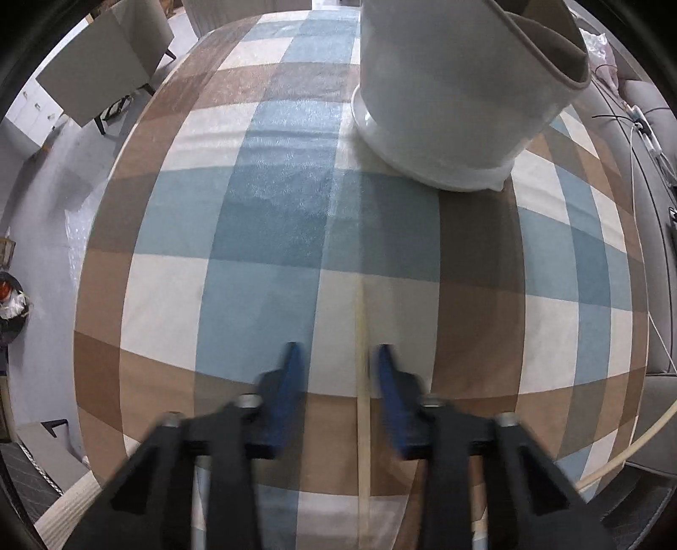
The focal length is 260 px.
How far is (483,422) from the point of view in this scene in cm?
6.9

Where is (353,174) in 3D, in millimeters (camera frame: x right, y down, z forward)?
(9, -67, 143)

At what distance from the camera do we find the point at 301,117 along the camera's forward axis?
5.90 inches

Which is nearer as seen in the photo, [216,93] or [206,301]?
[206,301]

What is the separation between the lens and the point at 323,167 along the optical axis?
0.470 ft

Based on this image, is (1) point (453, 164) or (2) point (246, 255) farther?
(2) point (246, 255)

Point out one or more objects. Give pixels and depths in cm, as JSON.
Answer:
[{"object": "checked tablecloth", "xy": [262, 237], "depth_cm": 13.5}, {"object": "chopstick", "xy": [362, 339], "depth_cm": 12.8}]

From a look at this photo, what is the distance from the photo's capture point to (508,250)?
0.138 metres

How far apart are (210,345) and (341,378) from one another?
0.235 ft

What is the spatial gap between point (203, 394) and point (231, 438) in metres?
0.073

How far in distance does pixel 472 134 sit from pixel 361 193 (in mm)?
71

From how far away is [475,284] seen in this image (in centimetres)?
13.4

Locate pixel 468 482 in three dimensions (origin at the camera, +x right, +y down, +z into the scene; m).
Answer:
(0.032, 0.048, 0.045)

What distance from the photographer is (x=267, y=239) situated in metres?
0.135

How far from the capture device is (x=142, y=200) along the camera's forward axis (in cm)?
13.8

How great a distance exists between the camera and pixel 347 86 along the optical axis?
15.7cm

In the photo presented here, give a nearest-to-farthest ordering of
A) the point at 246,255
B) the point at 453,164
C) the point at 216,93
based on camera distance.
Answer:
the point at 453,164 → the point at 246,255 → the point at 216,93

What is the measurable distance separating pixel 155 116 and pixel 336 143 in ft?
0.574
